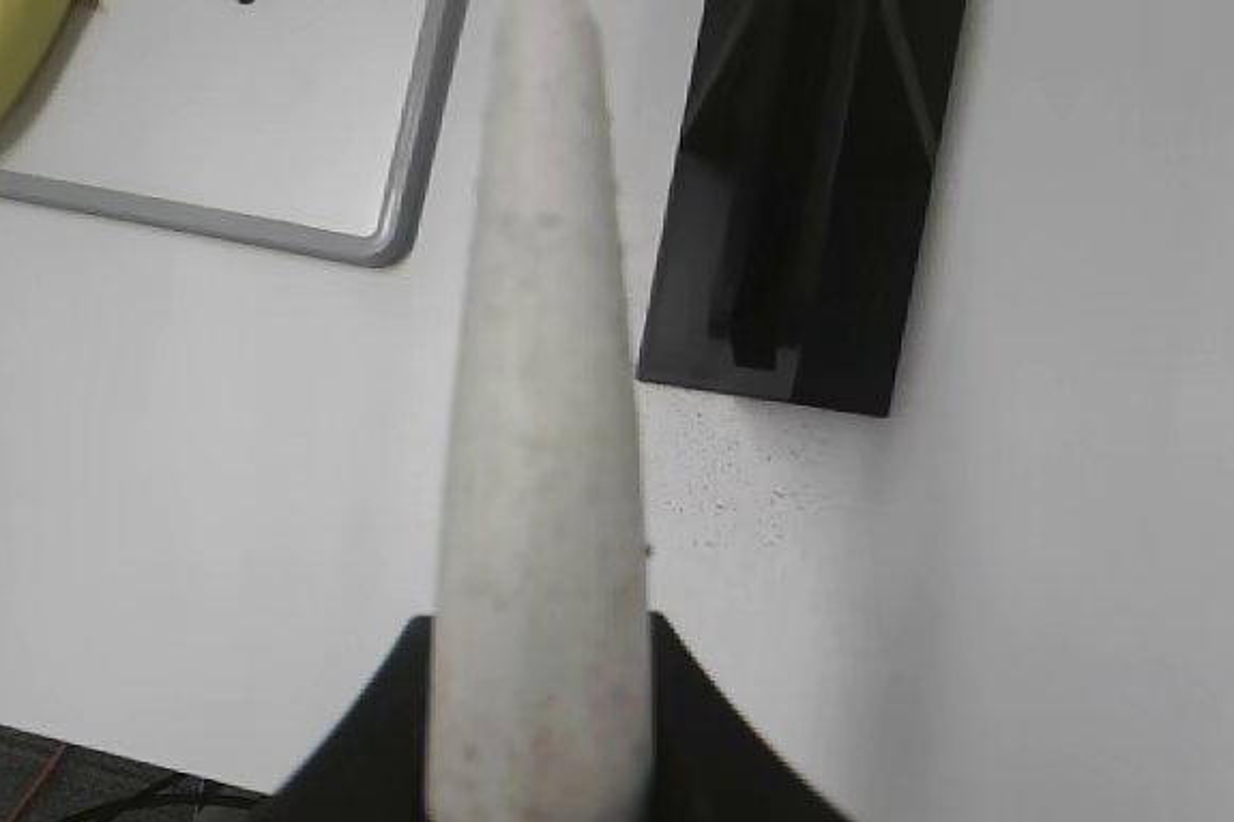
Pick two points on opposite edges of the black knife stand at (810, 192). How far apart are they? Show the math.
Real span ≈ 7.8 cm
Edges: (675, 167), (928, 214)
Apparent span = √((928 − 675)² + (214 − 167)²) = 257 px
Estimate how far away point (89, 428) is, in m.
0.378
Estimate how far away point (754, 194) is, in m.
0.214
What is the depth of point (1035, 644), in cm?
31.1
